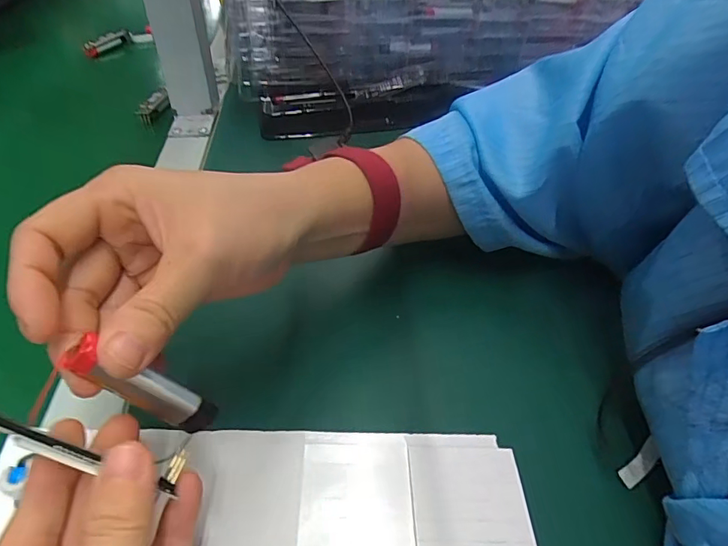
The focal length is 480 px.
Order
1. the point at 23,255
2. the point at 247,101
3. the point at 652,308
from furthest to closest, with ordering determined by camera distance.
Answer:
the point at 247,101
the point at 652,308
the point at 23,255

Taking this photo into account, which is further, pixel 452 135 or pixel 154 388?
pixel 452 135

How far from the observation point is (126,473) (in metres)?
0.145

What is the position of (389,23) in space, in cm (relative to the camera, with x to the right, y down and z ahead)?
(2.2, -22.1, 41.9)

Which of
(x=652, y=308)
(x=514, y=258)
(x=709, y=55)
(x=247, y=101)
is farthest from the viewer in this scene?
(x=247, y=101)

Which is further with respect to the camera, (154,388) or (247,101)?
(247,101)

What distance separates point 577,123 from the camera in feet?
0.808

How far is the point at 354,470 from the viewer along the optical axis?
0.223m

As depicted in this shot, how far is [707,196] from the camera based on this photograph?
0.585 feet

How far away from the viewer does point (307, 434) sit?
0.232 m

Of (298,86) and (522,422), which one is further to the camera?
(298,86)

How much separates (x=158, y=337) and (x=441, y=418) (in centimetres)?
17.4

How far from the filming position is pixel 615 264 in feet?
0.910

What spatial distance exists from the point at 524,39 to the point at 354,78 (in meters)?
0.164

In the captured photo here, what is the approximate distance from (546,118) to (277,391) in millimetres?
220

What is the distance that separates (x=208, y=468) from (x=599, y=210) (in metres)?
0.236

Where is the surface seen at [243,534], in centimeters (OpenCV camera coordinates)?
(-5.2, 11.3, 20.4)

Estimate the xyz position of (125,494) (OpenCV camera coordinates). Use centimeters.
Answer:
(-7.3, 6.8, 14.2)

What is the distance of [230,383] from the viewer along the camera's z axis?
277 mm

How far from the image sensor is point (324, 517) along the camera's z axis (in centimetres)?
20.9

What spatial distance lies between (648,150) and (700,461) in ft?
0.421

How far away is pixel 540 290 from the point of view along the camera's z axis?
1.011 feet
